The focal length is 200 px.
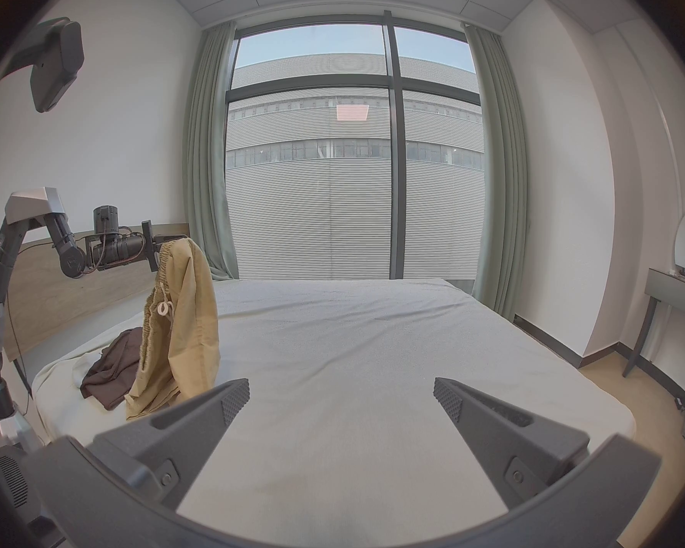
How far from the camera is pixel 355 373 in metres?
0.50

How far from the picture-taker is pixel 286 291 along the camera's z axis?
47.32 inches

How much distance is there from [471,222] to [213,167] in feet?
6.71

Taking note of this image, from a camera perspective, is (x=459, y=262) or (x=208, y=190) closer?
(x=208, y=190)

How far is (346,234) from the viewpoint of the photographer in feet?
5.13

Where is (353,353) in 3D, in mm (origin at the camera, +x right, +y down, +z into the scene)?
(34, 248, 595)

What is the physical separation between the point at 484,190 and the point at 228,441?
77.92 inches

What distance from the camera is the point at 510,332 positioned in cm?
64.5

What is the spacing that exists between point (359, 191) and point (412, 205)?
16.29 inches

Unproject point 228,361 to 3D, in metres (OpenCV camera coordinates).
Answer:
(-0.357, 0.268, 0.534)

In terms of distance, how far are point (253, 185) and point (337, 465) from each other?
67.92 inches

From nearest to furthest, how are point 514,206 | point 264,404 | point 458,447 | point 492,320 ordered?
1. point 458,447
2. point 264,404
3. point 492,320
4. point 514,206

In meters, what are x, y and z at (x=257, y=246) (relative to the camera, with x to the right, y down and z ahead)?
(-0.694, -0.232, 1.550)

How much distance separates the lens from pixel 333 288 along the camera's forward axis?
1.27m

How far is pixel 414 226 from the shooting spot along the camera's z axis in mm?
1441

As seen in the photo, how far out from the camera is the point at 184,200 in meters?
1.27

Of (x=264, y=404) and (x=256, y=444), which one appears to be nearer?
(x=256, y=444)

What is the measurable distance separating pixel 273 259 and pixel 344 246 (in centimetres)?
59.5

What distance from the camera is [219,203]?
4.334 ft

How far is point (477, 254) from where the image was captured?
1.47 metres

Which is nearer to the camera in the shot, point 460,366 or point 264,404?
point 264,404

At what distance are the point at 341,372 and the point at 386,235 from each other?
4.142 ft

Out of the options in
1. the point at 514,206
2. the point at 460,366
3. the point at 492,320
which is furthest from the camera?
the point at 514,206
